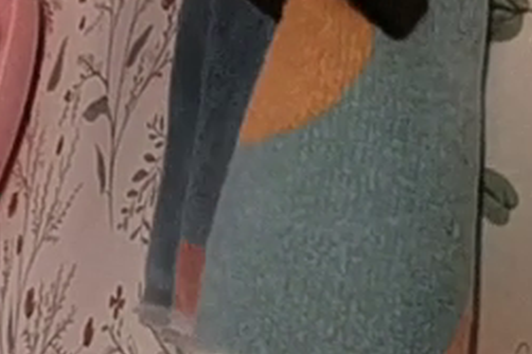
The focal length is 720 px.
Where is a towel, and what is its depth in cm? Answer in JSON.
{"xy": [335, 306], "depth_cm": 12.2}
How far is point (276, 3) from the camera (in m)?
0.14
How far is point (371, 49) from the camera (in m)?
0.13
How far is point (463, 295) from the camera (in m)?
0.14
